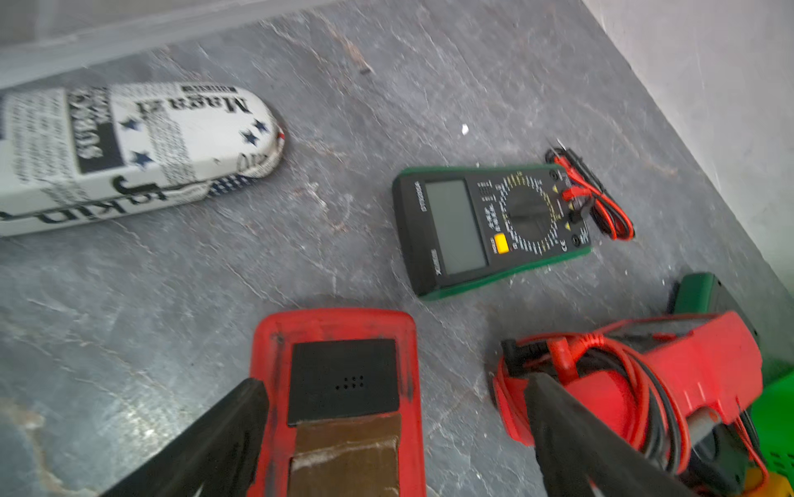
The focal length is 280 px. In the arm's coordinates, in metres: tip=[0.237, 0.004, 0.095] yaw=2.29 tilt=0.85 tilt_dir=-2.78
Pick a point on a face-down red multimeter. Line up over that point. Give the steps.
Face-down red multimeter: pixel (339, 326)
Going straight down, the gripper lands at: (360, 375)
Offset right in the image ~ -0.011 m
Offset up in the image ~ 0.022 m
Image right, in the arm's axes = (cos(yaw), sin(yaw)) = (cos(2.29), sin(2.29)) = (-0.659, 0.752)
Image up, in the arm's axes = (-sin(yaw), cos(yaw)) = (-0.752, -0.659)
Move = offset right * image right + offset up * image up = -0.011 * (-0.659, 0.752) + 0.022 * (-0.752, -0.659) = (-0.009, -0.023) m
Target = tip + move = (0.237, 0.004) + (-0.009, -0.023) = (0.228, -0.019) m
Length of the move = sqrt((-0.009)**2 + (-0.023)**2) = 0.025 m
Already lined up (within 0.02 m)? 0.025 >= 0.02, so no
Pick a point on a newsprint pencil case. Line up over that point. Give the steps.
Newsprint pencil case: pixel (129, 142)
Going straight down, the gripper lands at: (360, 375)
Offset right in the image ~ -0.115 m
Offset up in the image ~ 0.101 m
Image right, in the arm's axes = (cos(yaw), sin(yaw)) = (cos(2.29), sin(2.29)) = (-0.659, 0.752)
Image up, in the arm's axes = (-sin(yaw), cos(yaw)) = (-0.752, -0.659)
Move = offset right * image right + offset up * image up = -0.115 * (-0.659, 0.752) + 0.101 * (-0.752, -0.659) = (0.000, -0.153) m
Target = tip + move = (0.237, 0.004) + (0.000, -0.153) = (0.237, -0.149) m
Length of the move = sqrt(0.000**2 + (-0.153)**2) = 0.153 m
Already lined up (within 0.02 m)? 0.153 >= 0.02, so no
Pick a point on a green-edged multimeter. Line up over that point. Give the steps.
Green-edged multimeter: pixel (493, 227)
Going straight down, the gripper lands at: (360, 375)
Offset right in the image ~ 0.100 m
Offset up in the image ~ 0.088 m
Image right, in the arm's axes = (cos(yaw), sin(yaw)) = (cos(2.29), sin(2.29)) = (-0.659, 0.752)
Image up, in the arm's axes = (-sin(yaw), cos(yaw)) = (-0.752, -0.659)
Move = offset right * image right + offset up * image up = 0.100 * (-0.659, 0.752) + 0.088 * (-0.752, -0.659) = (-0.132, 0.017) m
Target = tip + move = (0.237, 0.004) + (-0.132, 0.017) = (0.105, 0.021) m
Length of the move = sqrt((-0.132)**2 + 0.017**2) = 0.133 m
Already lined up (within 0.02 m)? 0.133 >= 0.02, so no
